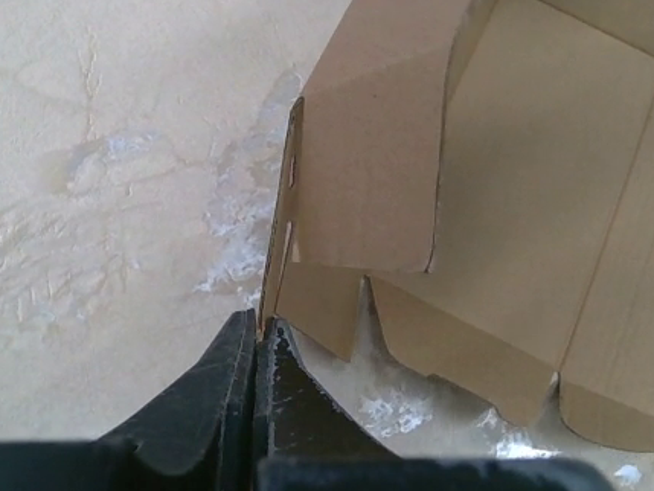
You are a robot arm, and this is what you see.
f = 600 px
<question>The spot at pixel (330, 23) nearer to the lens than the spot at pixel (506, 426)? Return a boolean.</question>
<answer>False</answer>
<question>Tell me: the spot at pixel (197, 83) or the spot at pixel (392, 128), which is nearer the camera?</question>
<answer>The spot at pixel (392, 128).</answer>
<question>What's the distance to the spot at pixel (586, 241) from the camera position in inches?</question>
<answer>10.4 in.</answer>
